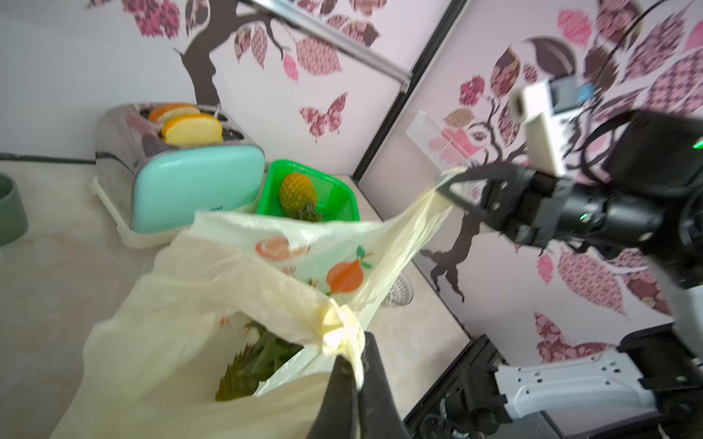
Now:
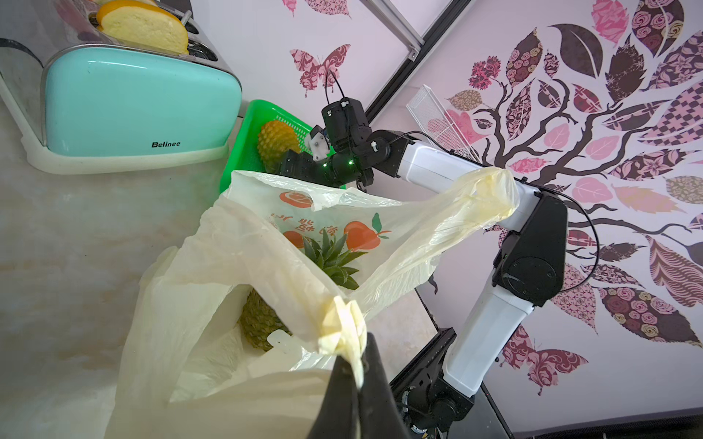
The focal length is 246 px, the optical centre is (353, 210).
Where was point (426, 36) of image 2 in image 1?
[413, 68]
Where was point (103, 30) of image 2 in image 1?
[166, 140]
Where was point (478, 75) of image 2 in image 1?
[466, 94]
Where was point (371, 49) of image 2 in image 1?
[366, 91]
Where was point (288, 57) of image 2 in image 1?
[298, 115]
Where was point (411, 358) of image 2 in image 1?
[445, 368]
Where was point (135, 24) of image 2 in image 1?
[186, 129]
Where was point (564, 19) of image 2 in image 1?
[534, 33]
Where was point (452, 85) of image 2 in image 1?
[445, 106]
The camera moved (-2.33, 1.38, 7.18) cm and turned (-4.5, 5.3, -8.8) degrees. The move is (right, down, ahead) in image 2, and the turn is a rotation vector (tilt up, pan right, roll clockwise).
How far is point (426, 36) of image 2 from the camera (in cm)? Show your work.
In image 1: (413, 68)
Lens distortion: small, but non-square pixels can throw off triangulation
Depth by eye ≈ 78.2 cm
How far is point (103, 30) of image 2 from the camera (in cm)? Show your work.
In image 1: (166, 140)
Lens distortion: small, but non-square pixels can throw off triangulation
Depth by eye ≈ 29.7 cm
